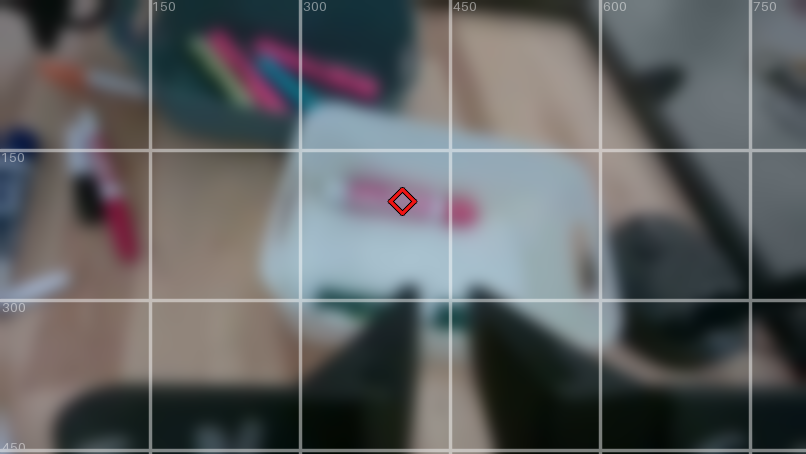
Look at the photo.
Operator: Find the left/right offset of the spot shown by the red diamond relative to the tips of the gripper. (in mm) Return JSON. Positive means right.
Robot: {"right_mm": -14}
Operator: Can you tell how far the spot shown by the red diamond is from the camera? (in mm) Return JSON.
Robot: {"result_mm": 308}
